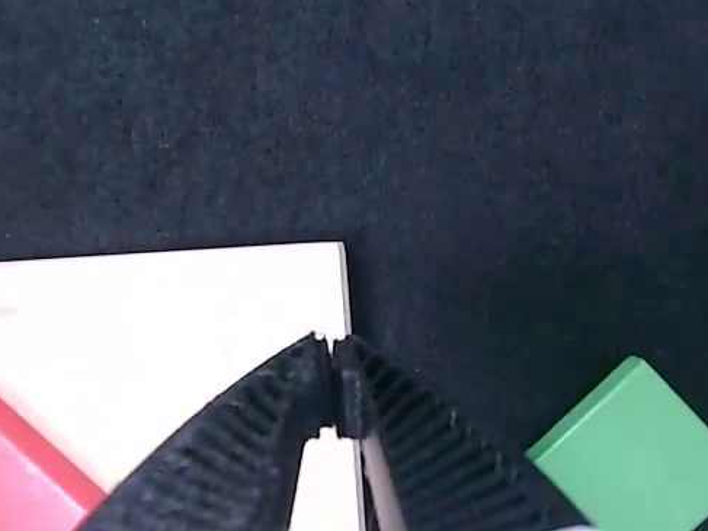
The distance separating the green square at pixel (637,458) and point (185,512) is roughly 0.100 metres.
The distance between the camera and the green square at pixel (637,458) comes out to 0.141 metres.
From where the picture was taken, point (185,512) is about 0.087 metres away.
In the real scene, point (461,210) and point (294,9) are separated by 0.061 metres, point to point.
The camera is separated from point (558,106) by 0.149 metres.
